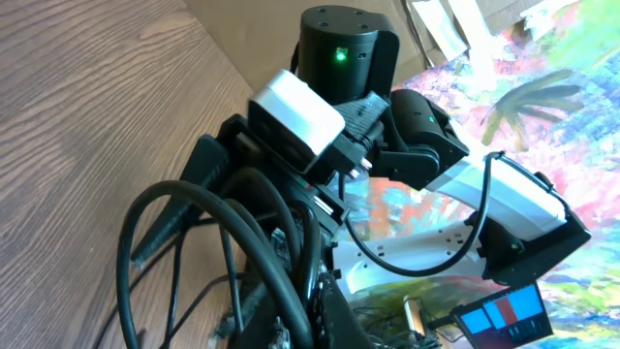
Find the depth of the point at (523,240). Measure in cm.
37.6 cm

What distance separates the point at (168,216) from the camera (cm)?
16.9 cm

I'm checking: the point at (128,157) further than 21 cm from the camera?
Yes

Say the depth of the point at (97,114). Measure in cm.
41.2 cm

